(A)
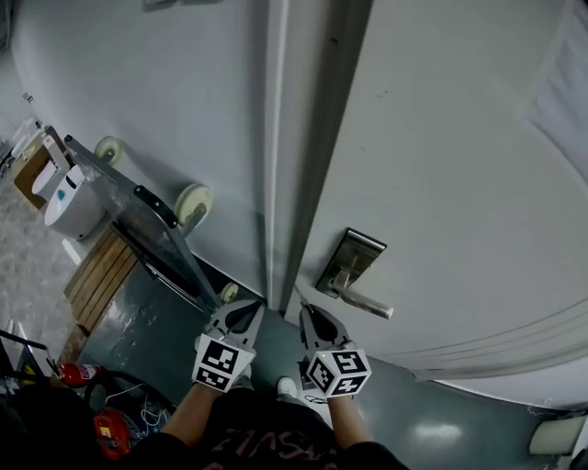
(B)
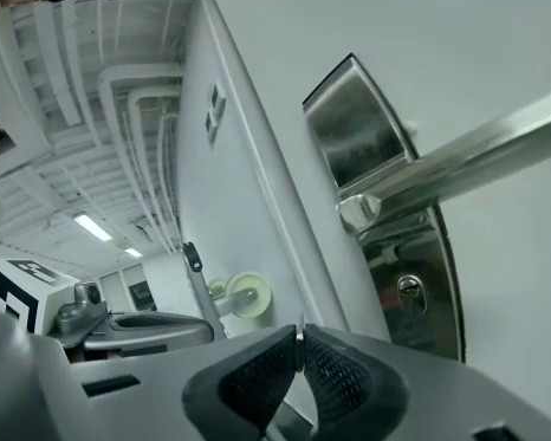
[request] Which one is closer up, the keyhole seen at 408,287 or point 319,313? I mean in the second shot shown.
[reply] keyhole seen at 408,287
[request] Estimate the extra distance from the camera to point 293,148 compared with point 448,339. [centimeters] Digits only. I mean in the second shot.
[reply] 12.0
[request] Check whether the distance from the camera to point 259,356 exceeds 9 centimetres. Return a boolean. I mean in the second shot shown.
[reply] False
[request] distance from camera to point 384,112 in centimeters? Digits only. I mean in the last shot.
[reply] 10.9
